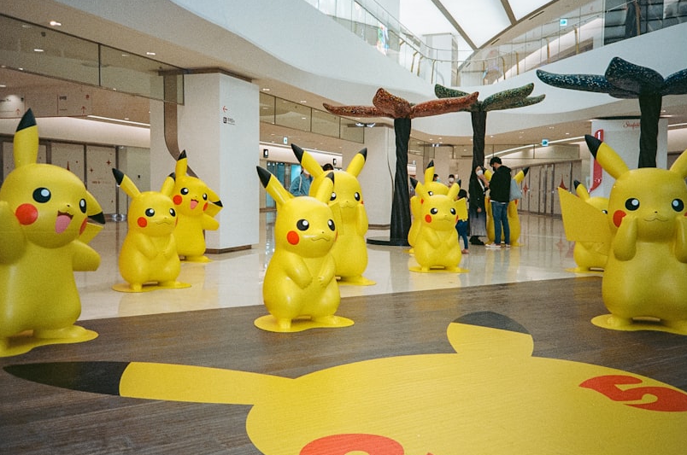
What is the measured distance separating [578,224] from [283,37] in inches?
236

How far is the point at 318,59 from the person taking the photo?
1068cm

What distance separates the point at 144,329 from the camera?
4.52m

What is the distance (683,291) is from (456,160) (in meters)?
20.2

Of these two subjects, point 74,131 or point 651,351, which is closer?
point 651,351

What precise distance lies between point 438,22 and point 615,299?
19.7 m

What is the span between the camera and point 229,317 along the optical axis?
16.3ft

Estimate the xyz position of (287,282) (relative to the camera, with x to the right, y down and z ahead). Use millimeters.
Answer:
(-447, 441, 4552)

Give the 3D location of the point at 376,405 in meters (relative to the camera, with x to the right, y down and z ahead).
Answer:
(0.17, 0.93, 3.01)

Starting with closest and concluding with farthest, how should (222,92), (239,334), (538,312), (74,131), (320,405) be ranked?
(320,405) < (239,334) < (538,312) < (74,131) < (222,92)

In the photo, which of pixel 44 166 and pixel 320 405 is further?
pixel 44 166

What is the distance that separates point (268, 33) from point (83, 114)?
3089 millimetres

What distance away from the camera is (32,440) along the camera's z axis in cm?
250

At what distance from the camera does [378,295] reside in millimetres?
6115

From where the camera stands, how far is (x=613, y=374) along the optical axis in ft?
11.8

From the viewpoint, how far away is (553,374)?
3.56 m

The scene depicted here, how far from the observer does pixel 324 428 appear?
2703 mm

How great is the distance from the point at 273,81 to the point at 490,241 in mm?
5473

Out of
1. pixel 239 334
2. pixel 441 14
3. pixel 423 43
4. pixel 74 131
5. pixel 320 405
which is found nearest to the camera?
pixel 320 405

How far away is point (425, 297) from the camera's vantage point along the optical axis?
6041mm

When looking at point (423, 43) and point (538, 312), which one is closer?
point (538, 312)

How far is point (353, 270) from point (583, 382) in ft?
11.9

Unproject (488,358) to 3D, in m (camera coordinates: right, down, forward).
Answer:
(0.97, 0.88, 3.89)
